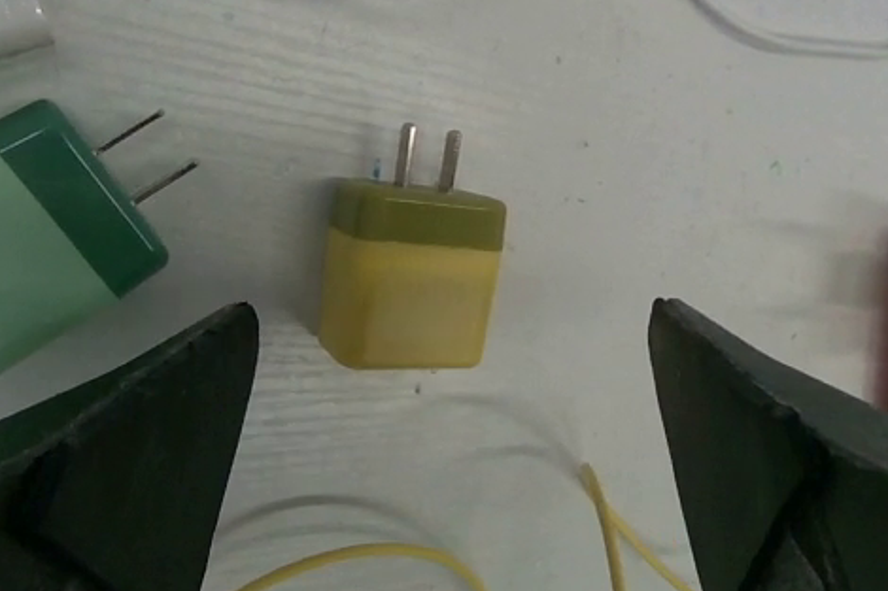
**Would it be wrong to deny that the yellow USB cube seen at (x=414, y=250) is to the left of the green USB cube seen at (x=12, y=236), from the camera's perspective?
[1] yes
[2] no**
2

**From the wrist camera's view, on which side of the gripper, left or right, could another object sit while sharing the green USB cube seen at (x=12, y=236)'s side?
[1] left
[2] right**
1

